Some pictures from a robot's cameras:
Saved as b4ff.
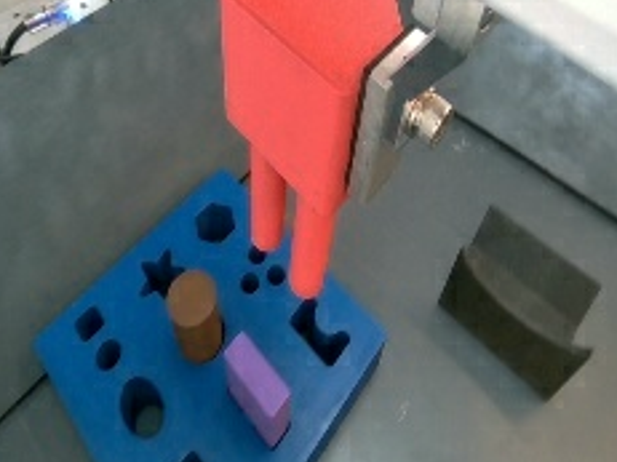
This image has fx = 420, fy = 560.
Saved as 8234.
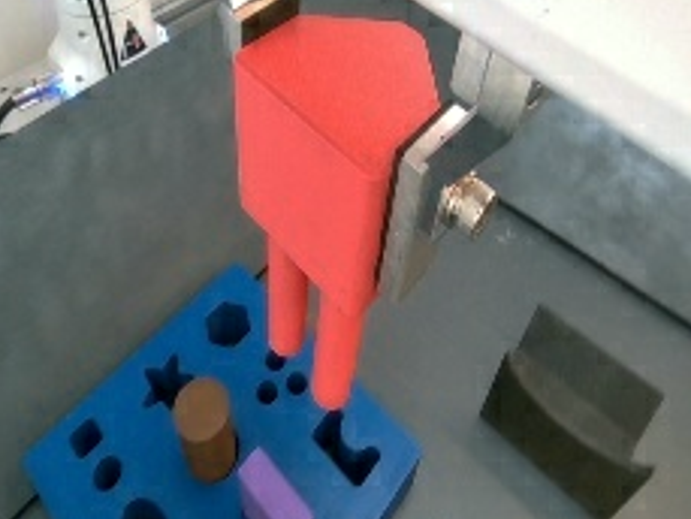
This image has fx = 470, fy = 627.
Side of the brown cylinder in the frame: left.
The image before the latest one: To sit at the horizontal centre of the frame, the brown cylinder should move right.
